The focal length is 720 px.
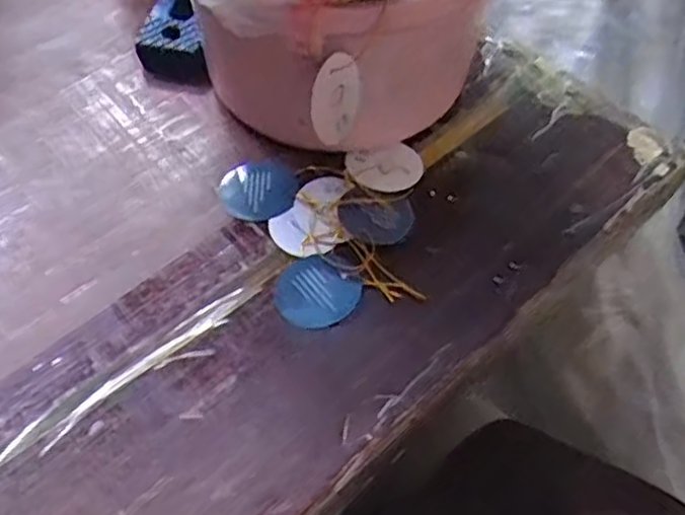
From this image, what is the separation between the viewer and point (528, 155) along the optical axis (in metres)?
0.521

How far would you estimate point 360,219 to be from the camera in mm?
471

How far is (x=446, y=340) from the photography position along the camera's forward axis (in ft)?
1.401

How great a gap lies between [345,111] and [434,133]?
109mm

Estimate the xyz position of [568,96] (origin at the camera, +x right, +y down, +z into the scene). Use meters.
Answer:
(0.171, -0.121, 0.544)

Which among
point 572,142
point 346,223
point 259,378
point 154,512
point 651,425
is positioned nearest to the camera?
point 154,512

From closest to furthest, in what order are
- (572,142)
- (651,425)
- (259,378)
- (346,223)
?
(259,378)
(346,223)
(572,142)
(651,425)

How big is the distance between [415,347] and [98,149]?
0.262 metres

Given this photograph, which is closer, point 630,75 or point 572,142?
point 572,142

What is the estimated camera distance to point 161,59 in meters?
0.545

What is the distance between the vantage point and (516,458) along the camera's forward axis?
51.7 centimetres

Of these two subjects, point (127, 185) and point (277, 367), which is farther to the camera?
point (127, 185)

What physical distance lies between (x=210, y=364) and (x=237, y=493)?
0.076m

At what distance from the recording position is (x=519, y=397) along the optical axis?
65.0 cm

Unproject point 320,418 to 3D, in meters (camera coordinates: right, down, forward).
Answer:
(-0.012, 0.089, 0.397)

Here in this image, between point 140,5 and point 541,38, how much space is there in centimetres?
33.5

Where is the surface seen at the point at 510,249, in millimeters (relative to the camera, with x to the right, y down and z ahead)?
(108, -5, 461)

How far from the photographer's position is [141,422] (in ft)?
1.290

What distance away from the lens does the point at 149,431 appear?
391 mm

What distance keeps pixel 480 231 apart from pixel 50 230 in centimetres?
28.0

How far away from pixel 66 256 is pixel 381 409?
0.719ft

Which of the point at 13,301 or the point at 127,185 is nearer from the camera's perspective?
the point at 13,301

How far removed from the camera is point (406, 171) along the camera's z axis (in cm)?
50.0
